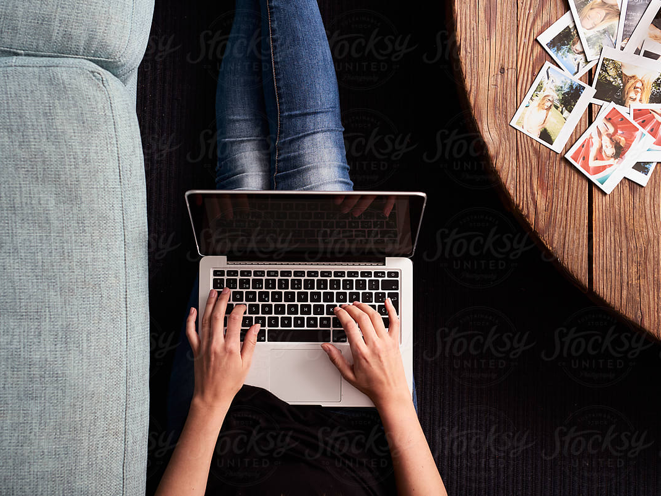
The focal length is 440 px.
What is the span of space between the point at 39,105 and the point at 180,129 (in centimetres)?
66

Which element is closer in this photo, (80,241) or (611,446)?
(80,241)

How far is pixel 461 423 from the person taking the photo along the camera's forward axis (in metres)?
1.28

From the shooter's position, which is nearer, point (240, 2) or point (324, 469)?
point (324, 469)

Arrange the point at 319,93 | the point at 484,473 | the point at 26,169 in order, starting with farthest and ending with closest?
the point at 484,473 → the point at 319,93 → the point at 26,169

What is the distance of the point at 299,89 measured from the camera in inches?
40.1

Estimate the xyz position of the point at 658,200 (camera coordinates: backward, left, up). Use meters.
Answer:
(-0.83, -0.60, 0.09)

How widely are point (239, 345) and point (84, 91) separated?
534mm

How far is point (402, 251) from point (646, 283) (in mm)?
441

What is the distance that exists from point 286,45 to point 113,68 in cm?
40

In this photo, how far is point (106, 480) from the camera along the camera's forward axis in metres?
0.72

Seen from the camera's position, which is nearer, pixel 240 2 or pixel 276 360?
pixel 276 360

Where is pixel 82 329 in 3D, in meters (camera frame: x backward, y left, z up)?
(-0.71, 0.40, -0.13)

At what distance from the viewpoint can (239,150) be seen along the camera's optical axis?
1077 mm

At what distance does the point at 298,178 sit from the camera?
101 centimetres

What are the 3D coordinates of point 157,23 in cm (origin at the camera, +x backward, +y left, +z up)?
(-135, 53, 69)

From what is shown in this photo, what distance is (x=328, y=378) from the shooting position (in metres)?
0.94

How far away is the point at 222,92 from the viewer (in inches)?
43.9

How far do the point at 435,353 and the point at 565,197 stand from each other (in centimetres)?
63

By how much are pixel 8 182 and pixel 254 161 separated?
1.70 ft

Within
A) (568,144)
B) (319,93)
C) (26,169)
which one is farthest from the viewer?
(319,93)

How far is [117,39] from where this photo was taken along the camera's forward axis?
0.76 m

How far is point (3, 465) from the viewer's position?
68cm
